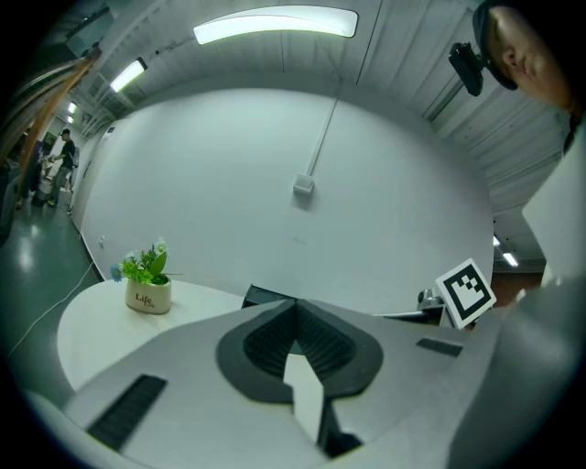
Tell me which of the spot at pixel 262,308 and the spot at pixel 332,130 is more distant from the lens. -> That would be the spot at pixel 332,130.
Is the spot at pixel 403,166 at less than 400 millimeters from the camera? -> no
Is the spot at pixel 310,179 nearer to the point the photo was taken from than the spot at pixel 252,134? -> yes
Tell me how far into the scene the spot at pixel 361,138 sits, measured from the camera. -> 719 millimeters or so.
